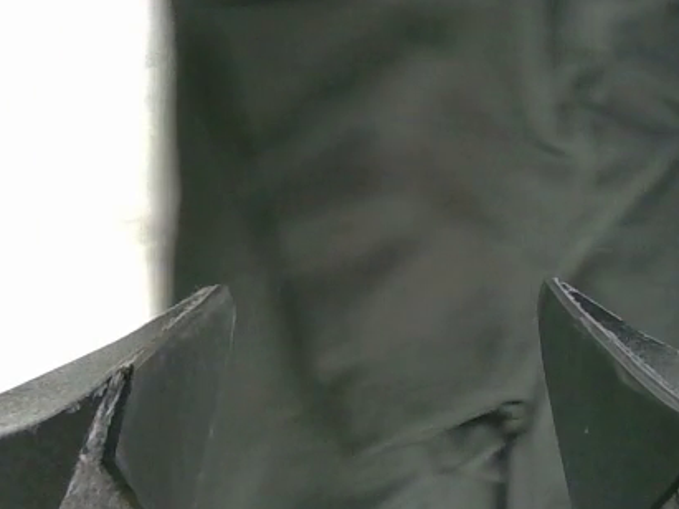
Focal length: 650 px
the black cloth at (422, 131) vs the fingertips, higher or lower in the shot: Higher
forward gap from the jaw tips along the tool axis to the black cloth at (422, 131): 8.2 centimeters
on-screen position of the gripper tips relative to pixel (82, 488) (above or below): Above
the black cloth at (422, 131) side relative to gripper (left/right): Right
